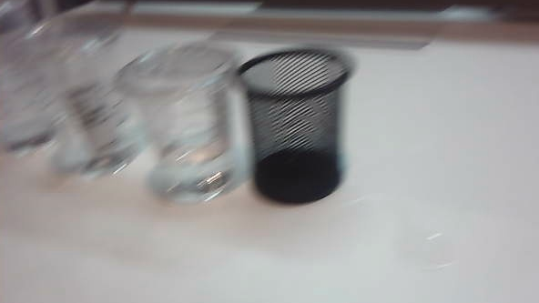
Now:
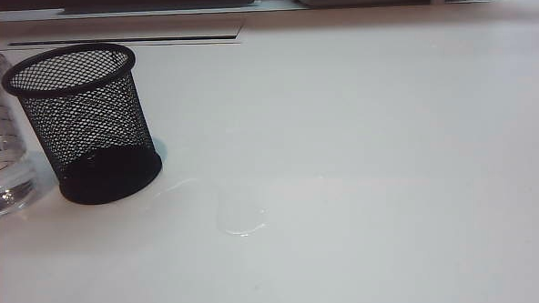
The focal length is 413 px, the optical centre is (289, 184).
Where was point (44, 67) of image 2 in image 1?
[264, 70]
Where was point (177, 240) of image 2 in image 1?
[360, 261]
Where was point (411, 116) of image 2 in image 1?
out of view
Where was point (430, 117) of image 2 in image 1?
out of view
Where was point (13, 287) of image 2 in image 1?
[210, 267]
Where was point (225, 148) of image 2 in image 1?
[411, 170]
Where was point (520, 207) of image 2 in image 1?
out of view
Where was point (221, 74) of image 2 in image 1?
[409, 87]
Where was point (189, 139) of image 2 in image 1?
[374, 153]
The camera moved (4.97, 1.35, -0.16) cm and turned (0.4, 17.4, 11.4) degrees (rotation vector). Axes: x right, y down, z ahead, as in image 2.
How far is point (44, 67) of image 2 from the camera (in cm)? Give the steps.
Match in image 1: (264, 70)
Lens distortion: small
With the camera's turn undone = (264, 70) rotated by (-0.4, -17.4, -11.4) degrees = (108, 85)
Disparity in x = 108 - 44 = 64 px
Pixels from centre = 108 - 289 = -181 px
Depth = (focal length · move right - pixels from centre · move ahead) / disparity = (413 · 4.97 - (-181) · (-0.16)) / 64 = (2052.61 - 28.96) / 64 = 2023.65 / 64 = 31.6 cm
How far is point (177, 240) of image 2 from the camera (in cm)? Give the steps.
Match in image 1: (360, 261)
Lens distortion: small
With the camera's turn undone = (360, 261) rotated by (-0.4, -17.4, -11.4) degrees = (248, 260)
Disparity in x = 248 - 177 = 71 px
Pixels from centre = 248 - 289 = -41 px
Depth = (focal length · move right - pixels from centre · move ahead) / disparity = (413 · 4.97 - (-41) · (-0.16)) / 71 = (2052.61 - 6.56) / 71 = 2046.05 / 71 = 28.8 cm
